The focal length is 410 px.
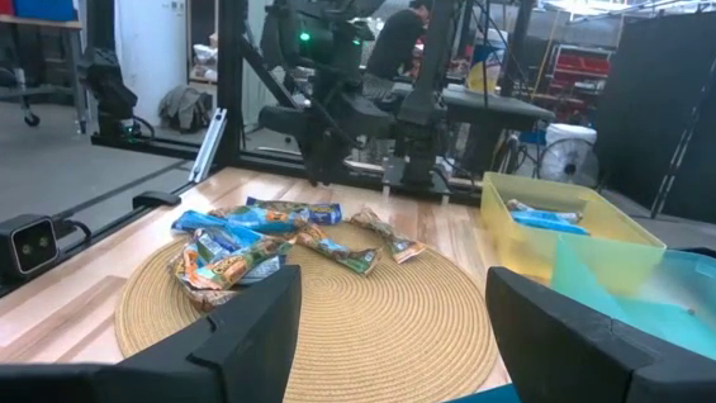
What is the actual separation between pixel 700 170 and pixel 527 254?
3.641 feet

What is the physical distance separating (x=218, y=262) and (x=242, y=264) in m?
0.022

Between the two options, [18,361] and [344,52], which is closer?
[18,361]

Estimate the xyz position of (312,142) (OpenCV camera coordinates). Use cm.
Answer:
(-5.9, -7.6, 53.6)

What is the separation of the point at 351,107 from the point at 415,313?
0.842 ft

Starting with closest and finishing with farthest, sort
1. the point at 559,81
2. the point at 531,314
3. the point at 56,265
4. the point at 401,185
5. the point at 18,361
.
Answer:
the point at 531,314
the point at 18,361
the point at 56,265
the point at 401,185
the point at 559,81

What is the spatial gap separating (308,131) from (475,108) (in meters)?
0.596

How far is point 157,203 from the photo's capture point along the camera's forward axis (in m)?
0.529

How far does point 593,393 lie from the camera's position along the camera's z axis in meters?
0.066

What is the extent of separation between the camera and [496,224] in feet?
1.905

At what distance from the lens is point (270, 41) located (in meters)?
0.472

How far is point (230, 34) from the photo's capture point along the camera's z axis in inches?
24.37

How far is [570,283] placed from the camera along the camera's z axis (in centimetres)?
44.7

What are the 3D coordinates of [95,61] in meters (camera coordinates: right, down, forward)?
(-0.400, -0.213, 0.625)

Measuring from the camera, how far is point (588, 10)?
7.225 ft

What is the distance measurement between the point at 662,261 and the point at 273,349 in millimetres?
562

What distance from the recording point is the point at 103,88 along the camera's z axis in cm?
64.4

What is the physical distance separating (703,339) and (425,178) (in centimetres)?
41.1

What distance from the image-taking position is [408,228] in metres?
0.589

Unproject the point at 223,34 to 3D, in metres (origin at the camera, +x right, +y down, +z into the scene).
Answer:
(-0.201, -0.249, 0.619)

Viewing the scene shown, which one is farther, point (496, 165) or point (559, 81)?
point (559, 81)

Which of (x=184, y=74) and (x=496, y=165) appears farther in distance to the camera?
(x=184, y=74)

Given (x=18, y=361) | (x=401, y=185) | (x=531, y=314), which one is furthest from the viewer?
(x=401, y=185)
